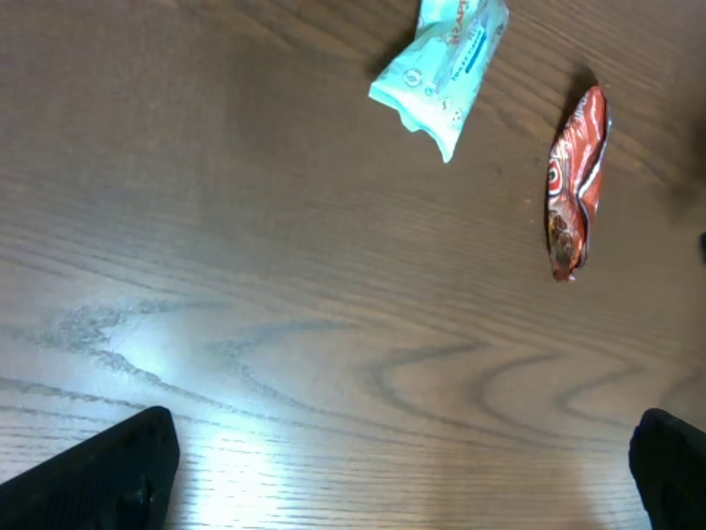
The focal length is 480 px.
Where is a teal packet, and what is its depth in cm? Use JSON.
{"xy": [425, 86], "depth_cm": 33.4}
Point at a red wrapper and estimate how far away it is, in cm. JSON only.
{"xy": [572, 190], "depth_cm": 41.4}
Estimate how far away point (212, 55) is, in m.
0.315
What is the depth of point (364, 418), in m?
0.388
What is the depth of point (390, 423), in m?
0.397
